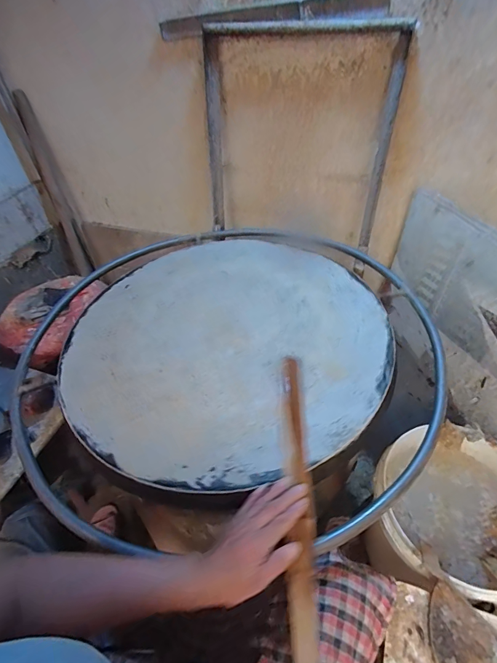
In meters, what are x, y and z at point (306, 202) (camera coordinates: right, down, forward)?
(0.165, -0.369, 1.029)

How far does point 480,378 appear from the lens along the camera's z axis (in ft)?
2.79

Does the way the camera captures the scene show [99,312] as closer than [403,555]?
No

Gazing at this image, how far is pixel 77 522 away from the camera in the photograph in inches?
20.13

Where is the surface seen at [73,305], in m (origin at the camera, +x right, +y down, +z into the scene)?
(-0.509, -0.076, 1.052)

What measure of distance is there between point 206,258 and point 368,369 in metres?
0.48

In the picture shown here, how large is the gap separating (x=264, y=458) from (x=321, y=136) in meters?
0.79

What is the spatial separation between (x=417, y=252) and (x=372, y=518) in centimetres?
70.8

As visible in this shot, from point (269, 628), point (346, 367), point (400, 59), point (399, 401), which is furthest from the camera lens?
point (399, 401)

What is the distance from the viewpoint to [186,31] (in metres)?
0.87

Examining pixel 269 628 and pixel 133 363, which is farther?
pixel 133 363

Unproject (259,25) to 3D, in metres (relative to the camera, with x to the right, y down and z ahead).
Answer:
(0.024, -0.673, 0.795)

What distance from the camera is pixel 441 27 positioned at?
70.2 cm

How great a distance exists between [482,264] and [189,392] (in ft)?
2.20

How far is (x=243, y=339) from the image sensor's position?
700mm

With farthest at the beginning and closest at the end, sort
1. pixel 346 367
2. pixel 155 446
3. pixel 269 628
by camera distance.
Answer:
pixel 346 367 → pixel 155 446 → pixel 269 628

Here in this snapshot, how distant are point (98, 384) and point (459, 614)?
2.168ft

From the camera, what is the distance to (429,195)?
0.86 meters

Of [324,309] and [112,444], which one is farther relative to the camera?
[324,309]

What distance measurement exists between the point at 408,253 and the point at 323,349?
0.51 metres

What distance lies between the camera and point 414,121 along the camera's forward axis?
0.82m

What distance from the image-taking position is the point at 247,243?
0.96 metres

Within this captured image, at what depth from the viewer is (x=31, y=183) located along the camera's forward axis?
1.30 m
